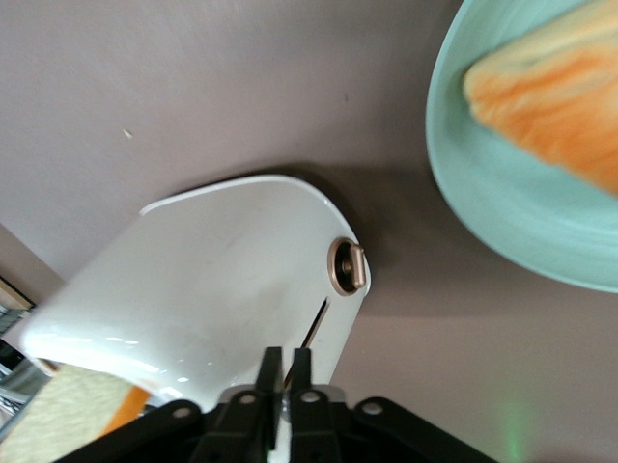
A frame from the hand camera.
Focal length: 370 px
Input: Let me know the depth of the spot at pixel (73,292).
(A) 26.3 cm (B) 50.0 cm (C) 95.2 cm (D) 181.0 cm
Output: (A) 26.3 cm
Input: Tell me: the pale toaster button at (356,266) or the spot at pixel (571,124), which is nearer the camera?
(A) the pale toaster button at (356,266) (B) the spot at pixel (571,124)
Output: (B) the spot at pixel (571,124)
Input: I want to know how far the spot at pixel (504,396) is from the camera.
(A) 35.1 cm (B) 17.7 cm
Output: (A) 35.1 cm
